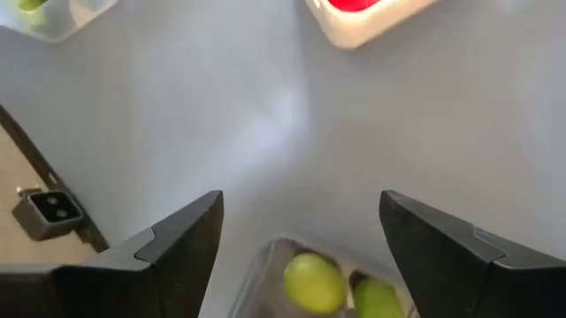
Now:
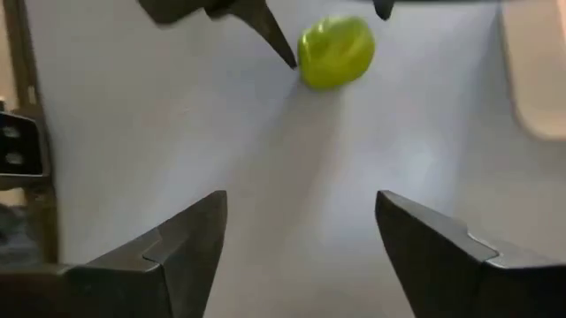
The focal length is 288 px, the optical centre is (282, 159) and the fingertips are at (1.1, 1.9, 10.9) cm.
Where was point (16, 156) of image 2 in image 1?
[61, 212]
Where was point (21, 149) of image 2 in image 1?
[62, 207]
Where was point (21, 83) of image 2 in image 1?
[43, 174]
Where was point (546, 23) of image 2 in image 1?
out of view
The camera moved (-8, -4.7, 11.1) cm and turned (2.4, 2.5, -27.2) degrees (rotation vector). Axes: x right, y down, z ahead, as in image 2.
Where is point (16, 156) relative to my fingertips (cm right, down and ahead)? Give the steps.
Same point in image 1: (61, 212)
Lens distortion: small
Without the rotation = (61, 212) rotated by (-2.4, -2.5, 27.2) degrees = (38, 112)
Shift in y = 112 - 156 = -44 px
Pixels from centre = 112 - 159 = -47 px
Depth = (focal length * move down - pixels from centre * move ahead) / shift = (288 * (-4.7) - (-47) * 11.1) / (-44) = (-1353.6 - (-521.7)) / (-44) = -831.9 / (-44) = 18.9 cm
Right of the camera ≈ -17.7 cm
Down from the camera ≈ -0.2 cm
From the fingertips = (right, down, depth) - fingertips = (-17.7, -0.2, 18.9) - (1.1, 1.9, 10.9) = (-18.8, -2.1, 8.0) cm
Is that point where the fingertips would close? no
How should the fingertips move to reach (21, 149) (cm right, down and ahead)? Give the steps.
Same point in image 1: (62, 207)
Lens distortion: small
Without the rotation = (62, 207) rotated by (-2.4, -2.5, 27.2) degrees = (41, 108)
Shift in y = 108 - 149 = -41 px
Pixels from centre = 108 - 159 = -51 px
Depth = (focal length * move down - pixels from centre * move ahead) / shift = (288 * (-4.7) - (-51) * 11.1) / (-41) = (-1353.6 - (-566.1)) / (-41) = -787.5 / (-41) = 19.2 cm
Right of the camera ≈ -17.7 cm
Down from the camera ≈ -0.7 cm
From the fingertips = (right, down, depth) - fingertips = (-17.7, -0.7, 19.2) - (1.1, 1.9, 10.9) = (-18.8, -2.6, 8.3) cm
Is that point where the fingertips would close? no
